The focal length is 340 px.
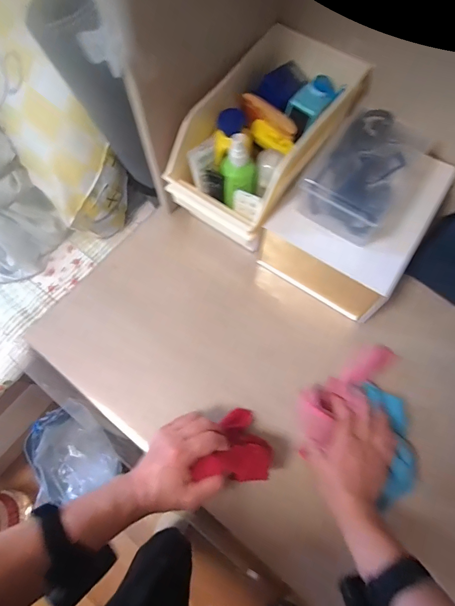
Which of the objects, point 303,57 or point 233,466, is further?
point 303,57

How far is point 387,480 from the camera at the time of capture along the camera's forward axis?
41.7cm

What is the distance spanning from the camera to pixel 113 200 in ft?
2.709

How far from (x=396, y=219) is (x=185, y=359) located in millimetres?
361

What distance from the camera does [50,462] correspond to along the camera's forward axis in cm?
89.6

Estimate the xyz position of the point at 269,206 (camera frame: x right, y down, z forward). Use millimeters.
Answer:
(55, -126, 445)

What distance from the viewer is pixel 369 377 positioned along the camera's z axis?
495 millimetres

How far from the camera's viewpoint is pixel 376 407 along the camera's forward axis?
1.498ft

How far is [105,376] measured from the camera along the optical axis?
1.627ft

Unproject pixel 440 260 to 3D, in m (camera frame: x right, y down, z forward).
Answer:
(0.324, -0.065, 0.520)

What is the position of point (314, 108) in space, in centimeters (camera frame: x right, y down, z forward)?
(12.4, -27.9, 48.9)

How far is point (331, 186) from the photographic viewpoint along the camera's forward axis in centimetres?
45.0

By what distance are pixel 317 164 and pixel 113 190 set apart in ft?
1.764

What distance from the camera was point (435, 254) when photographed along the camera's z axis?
0.523 meters

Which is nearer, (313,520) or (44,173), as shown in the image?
(313,520)

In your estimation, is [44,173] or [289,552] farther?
[44,173]

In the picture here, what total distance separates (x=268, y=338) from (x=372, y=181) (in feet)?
0.891

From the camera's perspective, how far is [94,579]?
0.362 metres

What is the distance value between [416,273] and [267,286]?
244mm

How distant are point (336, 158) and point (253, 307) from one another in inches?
9.61

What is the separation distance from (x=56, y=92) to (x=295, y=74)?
476 millimetres

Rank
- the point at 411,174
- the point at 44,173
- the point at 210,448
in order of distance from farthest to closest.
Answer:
the point at 44,173 > the point at 411,174 > the point at 210,448

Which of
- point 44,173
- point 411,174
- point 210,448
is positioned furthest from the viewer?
point 44,173
